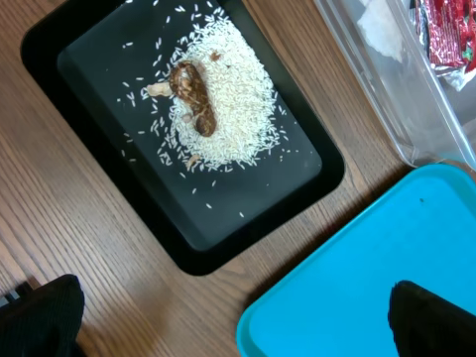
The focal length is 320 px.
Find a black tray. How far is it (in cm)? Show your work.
Position in the image: (98, 158)
Endpoints: (99, 164), (271, 47)
Size in the image = sqrt((271 - 99)**2 + (164 - 47)**2) = 208 px
True size ~ 20.8 cm
Distance from the camera = focal length * true size / size in the image = 320 * 20.8 / 208 = 32.0 cm
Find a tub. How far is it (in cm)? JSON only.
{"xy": [435, 139], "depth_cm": 28.0}
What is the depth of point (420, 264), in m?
0.353
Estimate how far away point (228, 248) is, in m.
0.346
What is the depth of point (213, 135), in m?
0.325
